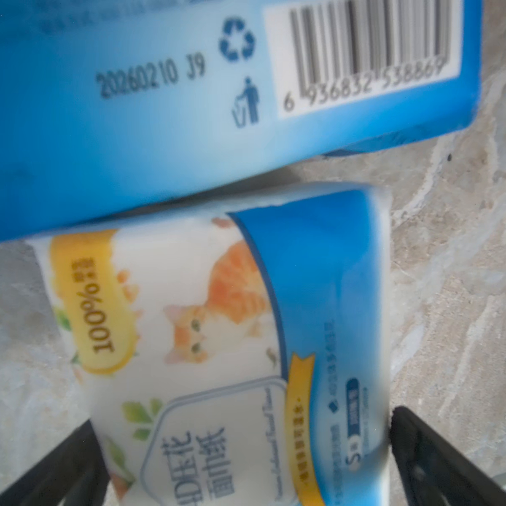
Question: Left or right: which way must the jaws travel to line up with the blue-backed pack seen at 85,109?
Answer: The answer is left.

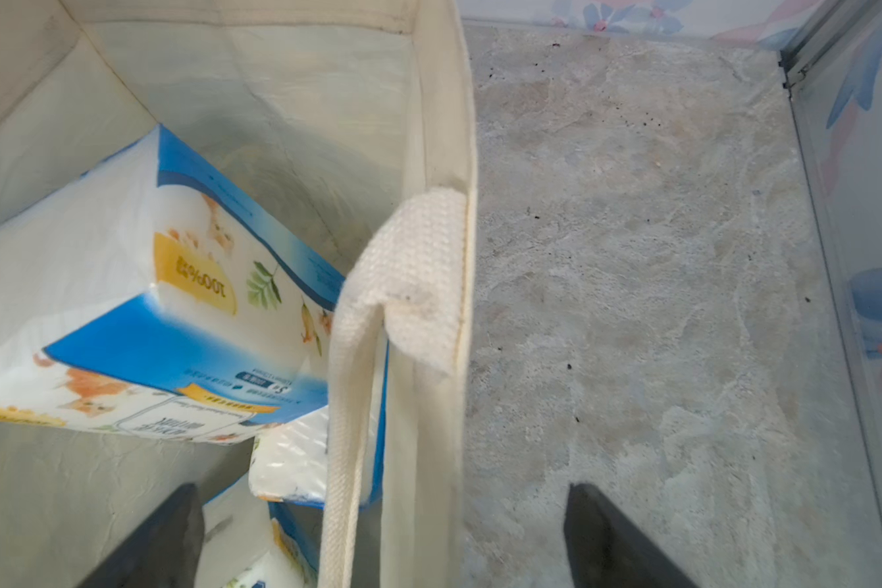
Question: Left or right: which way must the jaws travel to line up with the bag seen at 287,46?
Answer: The answer is left.

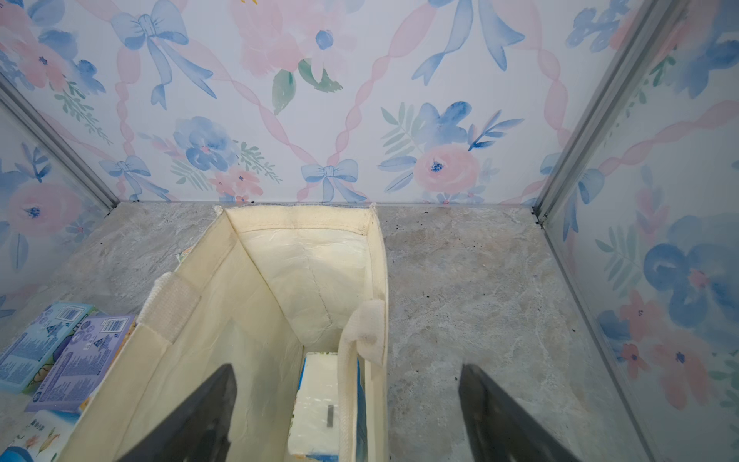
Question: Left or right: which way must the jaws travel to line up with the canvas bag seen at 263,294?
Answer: The answer is left.

